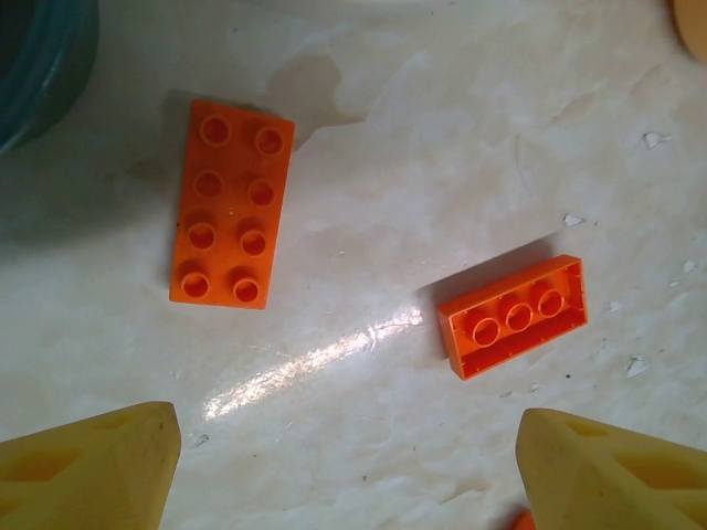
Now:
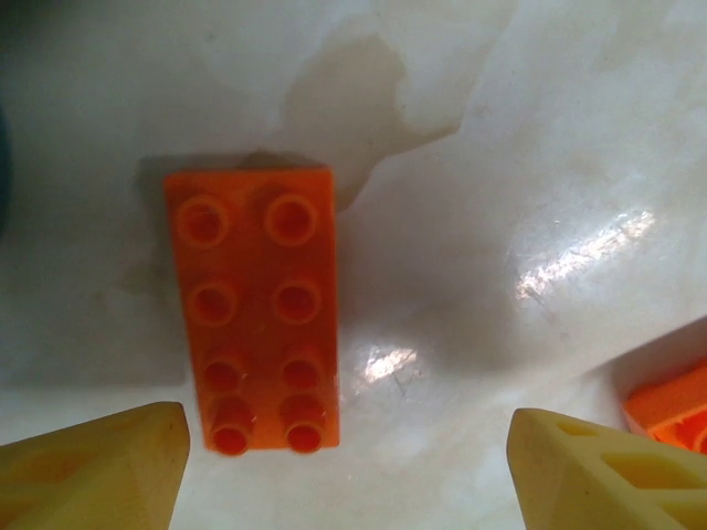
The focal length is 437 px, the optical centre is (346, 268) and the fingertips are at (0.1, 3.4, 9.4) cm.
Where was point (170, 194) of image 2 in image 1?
[195, 110]
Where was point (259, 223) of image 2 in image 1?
[250, 139]
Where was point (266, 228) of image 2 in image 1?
[255, 142]
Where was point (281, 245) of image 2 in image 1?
[262, 154]
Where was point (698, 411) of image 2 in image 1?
[476, 305]
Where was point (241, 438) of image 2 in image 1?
[205, 285]
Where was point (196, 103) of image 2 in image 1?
[216, 64]
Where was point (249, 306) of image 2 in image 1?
[231, 191]
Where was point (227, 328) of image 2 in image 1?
[214, 202]
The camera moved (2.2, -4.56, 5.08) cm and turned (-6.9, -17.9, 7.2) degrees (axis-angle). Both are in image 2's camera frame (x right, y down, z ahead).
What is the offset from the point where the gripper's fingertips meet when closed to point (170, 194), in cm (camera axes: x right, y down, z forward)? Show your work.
In image 1: (195, 110)
Lens distortion: small
Corrected for the turn = (195, 110) rotated by (6.9, 17.9, -7.2) degrees = (312, 72)
Parallax in x = 312 - 170 = 142 px
Pixels from centre = 312 - 346 = -34 px
Depth = (focal length · move right - pixels from centre · move ahead) / parallax = (437 · 2.2 - (-34) · 5.08) / 142 = (961.4 - (-172.72)) / 142 = 1134.12 / 142 = 8.0 cm
Right of the camera = (x - centre x) · depth / focal length = (170 - 346) · 8.0 / 437 = -3.2 cm
Down from the camera = (y - centre y) · depth / focal length = (194 - 268) · 8.0 / 437 = -1.4 cm
From the fingertips = (right, down, depth) - fingertips = (-3.2, -1.4, 8.0) - (0.1, 3.4, 9.4) = (-3.3, -4.8, -1.4) cm
If I closed now, would that point be between the fingertips? no
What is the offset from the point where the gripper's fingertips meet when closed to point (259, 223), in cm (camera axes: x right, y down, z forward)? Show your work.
In image 1: (250, 139)
Lens distortion: small
Corrected for the turn = (250, 139) rotated by (6.9, 17.9, -7.2) degrees = (368, 88)
Parallax in y = 88 - 223 = -135 px
Pixels from centre = 88 - 268 = -180 px
Depth = (focal length · move down - pixels from centre · move ahead) / parallax = (437 · (-4.56) - (-180) · 5.08) / (-135) = (-1992.72 - (-914.4)) / (-135) = -1078.32 / (-135) = 8.0 cm
Right of the camera = (x - centre x) · depth / focal length = (259 - 346) · 8.0 / 437 = -1.6 cm
Down from the camera = (y - centre y) · depth / focal length = (223 - 268) · 8.0 / 437 = -0.8 cm
From the fingertips = (right, down, depth) - fingertips = (-1.6, -0.8, 8.0) - (0.1, 3.4, 9.4) = (-1.7, -4.2, -1.4) cm
If I closed now, would that point be between the fingertips? no
